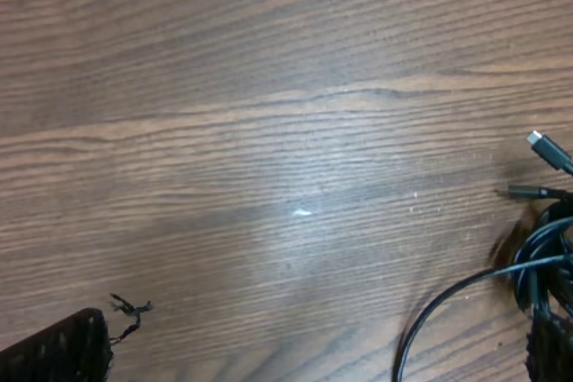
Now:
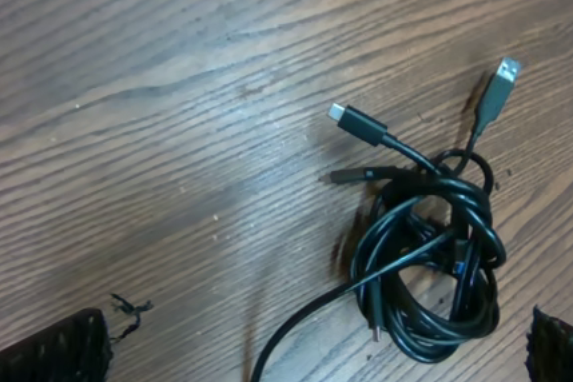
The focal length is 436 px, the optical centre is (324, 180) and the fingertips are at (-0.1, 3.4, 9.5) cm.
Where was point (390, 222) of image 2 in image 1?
[552, 231]
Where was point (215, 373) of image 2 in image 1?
[383, 312]
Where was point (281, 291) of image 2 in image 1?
[446, 266]
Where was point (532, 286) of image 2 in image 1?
out of view
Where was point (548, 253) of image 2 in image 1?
out of view
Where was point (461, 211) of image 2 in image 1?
out of view
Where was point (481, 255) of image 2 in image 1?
out of view
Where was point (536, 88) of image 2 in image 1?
out of view
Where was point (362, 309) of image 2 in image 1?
[517, 291]
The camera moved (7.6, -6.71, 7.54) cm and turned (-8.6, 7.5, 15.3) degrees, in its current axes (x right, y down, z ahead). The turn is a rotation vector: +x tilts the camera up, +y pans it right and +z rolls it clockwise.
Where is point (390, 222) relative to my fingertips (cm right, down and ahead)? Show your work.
Match in image 1: (552, 231)
Lens distortion: small
Without the rotation = (552, 231) rotated by (8.6, -7.5, -15.3) degrees = (481, 114)
Shift in y = 114 - 222 = -108 px
Pixels from centre = 114 - 180 = -66 px
Depth = (focal length · move down - pixels from centre · move ahead) / shift = (436 · (-6.71) - (-66) · 7.54) / (-108) = (-2925.56 - (-497.64)) / (-108) = -2427.92 / (-108) = 22.5 cm
Right of the camera = (x - centre x) · depth / focal length = (390 - 324) · 22.5 / 436 = 3.4 cm
Down from the camera = (y - centre y) · depth / focal length = (222 - 180) · 22.5 / 436 = 2.2 cm
Offset = (right, down, depth) - fingertips = (3.4, 2.2, 22.5) - (-0.1, 3.4, 9.5) = (3.5, -1.2, 13.0) cm
Between the fingers? no
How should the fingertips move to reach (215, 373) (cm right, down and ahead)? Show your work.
Match in image 1: (383, 312)
Lens distortion: small
Without the rotation = (383, 312) rotated by (8.6, -7.5, -15.3) degrees = (348, 231)
Shift in y = 231 - 373 = -142 px
Pixels from centre = 231 - 180 = 51 px
Depth = (focal length · move down - pixels from centre · move ahead) / shift = (436 · (-6.71) - 51 · 7.54) / (-142) = (-2925.56 - 384.54) / (-142) = -3310.1 / (-142) = 23.3 cm
Right of the camera = (x - centre x) · depth / focal length = (215 - 324) · 23.3 / 436 = -5.8 cm
Down from the camera = (y - centre y) · depth / focal length = (373 - 180) · 23.3 / 436 = 10.3 cm
Offset = (right, down, depth) - fingertips = (-5.8, 10.3, 23.3) - (-0.1, 3.4, 9.5) = (-5.7, 6.9, 13.8) cm
Between the fingers? no
